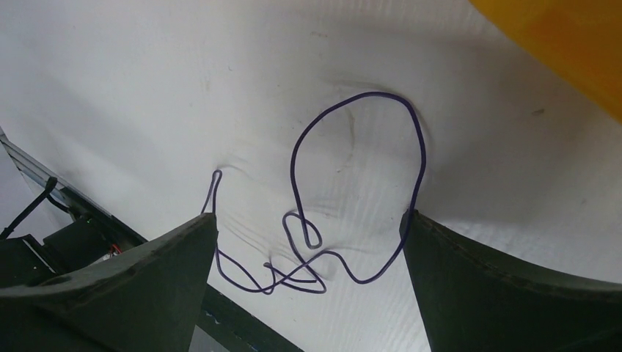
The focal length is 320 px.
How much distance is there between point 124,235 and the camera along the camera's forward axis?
416 mm

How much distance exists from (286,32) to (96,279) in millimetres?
118

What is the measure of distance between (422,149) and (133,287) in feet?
0.371

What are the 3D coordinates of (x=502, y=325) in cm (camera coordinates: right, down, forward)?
(4.4, 3.4, 7.0)

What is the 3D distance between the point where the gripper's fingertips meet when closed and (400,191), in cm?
4.6

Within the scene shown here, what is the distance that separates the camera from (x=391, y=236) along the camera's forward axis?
164 mm

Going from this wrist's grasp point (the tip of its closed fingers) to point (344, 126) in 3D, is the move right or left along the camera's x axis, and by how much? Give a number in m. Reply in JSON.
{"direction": "right", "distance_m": 0.018}

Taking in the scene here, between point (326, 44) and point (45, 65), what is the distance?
30.9 cm

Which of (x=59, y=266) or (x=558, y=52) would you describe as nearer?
(x=558, y=52)

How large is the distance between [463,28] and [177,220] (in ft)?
0.924

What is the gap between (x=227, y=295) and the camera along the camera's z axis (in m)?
0.324

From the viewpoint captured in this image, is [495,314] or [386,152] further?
[386,152]

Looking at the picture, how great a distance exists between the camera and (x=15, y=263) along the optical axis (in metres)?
0.383

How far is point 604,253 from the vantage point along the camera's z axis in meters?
0.112

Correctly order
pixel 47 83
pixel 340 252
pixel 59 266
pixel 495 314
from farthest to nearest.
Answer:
pixel 59 266
pixel 47 83
pixel 340 252
pixel 495 314

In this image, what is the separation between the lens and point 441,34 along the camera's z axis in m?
0.108

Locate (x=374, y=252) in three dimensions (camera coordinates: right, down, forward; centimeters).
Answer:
(3.7, 4.3, 17.6)

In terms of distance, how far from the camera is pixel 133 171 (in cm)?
30.3

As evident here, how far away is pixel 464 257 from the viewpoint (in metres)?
0.087

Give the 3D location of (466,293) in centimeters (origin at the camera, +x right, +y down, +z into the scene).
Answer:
(4.4, 3.3, 8.6)

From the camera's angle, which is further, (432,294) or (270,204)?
(270,204)

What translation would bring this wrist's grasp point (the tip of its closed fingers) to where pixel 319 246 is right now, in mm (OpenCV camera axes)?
(9, 27, 51)

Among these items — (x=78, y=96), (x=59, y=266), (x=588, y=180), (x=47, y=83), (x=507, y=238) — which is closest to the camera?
(x=588, y=180)

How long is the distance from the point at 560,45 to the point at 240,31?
12.9 centimetres

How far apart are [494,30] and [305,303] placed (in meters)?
0.215

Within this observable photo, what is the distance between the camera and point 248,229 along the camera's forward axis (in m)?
0.238

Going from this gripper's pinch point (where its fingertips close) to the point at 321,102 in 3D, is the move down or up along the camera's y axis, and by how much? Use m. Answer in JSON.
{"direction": "up", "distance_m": 0.052}
